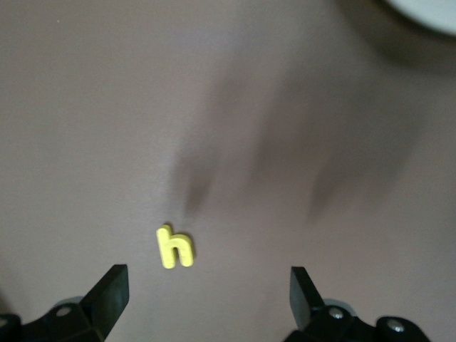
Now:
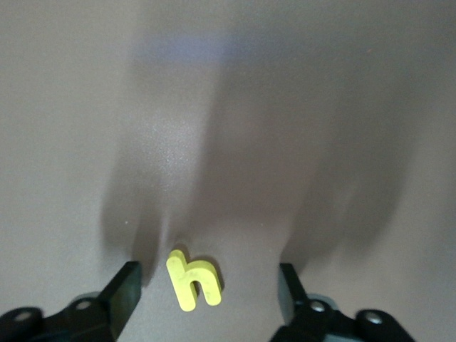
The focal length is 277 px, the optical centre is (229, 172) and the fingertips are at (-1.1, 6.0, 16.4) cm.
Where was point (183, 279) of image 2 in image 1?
[167, 245]
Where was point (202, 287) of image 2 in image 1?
[180, 252]
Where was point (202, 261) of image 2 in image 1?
[183, 235]
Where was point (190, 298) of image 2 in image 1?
[170, 259]
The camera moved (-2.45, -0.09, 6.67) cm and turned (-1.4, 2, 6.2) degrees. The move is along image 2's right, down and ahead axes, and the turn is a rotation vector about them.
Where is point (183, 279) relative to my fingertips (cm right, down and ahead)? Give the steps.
In image 1: (167, 245)
Lens distortion: small
Without the rotation = (167, 245) rotated by (1.4, -2, -6.2) degrees = (165, 245)
Shift in y = 245 - 279 = -34 px
Pixels from centre = 245 - 172 = 73 px
Depth = (focal length · move down - pixels from centre · move ahead) / shift = (277 · (-0.09) - 73 · 6.67) / (-34) = (-24.93 - 486.91) / (-34) = -511.84 / (-34) = 15.1 cm
Right of the camera = (x - centre x) · depth / focal length = (183 - 229) · 15.1 / 277 = -2.5 cm
Down from the camera = (y - centre y) · depth / focal length = (279 - 172) · 15.1 / 277 = 5.8 cm
From the fingertips = (right, down, depth) - fingertips = (-2.5, 5.8, 15.1) - (-1.1, 6.0, 16.4) = (-1.4, -0.2, -1.3) cm
Between the fingers? yes
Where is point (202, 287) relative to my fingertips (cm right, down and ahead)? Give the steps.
In image 1: (180, 252)
Lens distortion: small
Without the rotation = (180, 252) rotated by (1.4, -2, -6.2) degrees = (179, 251)
Shift in y = 251 - 287 = -36 px
Pixels from centre = 251 - 172 = 79 px
Depth = (focal length · move down - pixels from centre · move ahead) / shift = (277 · (-0.09) - 79 · 6.67) / (-36) = (-24.93 - 526.93) / (-36) = -551.86 / (-36) = 15.3 cm
Right of the camera = (x - centre x) · depth / focal length = (202 - 229) · 15.3 / 277 = -1.5 cm
Down from the camera = (y - centre y) · depth / focal length = (287 - 172) · 15.3 / 277 = 6.4 cm
From the fingertips = (right, down, depth) - fingertips = (-1.5, 6.4, 15.3) - (-1.1, 6.0, 16.4) = (-0.4, 0.4, -1.1) cm
Between the fingers? yes
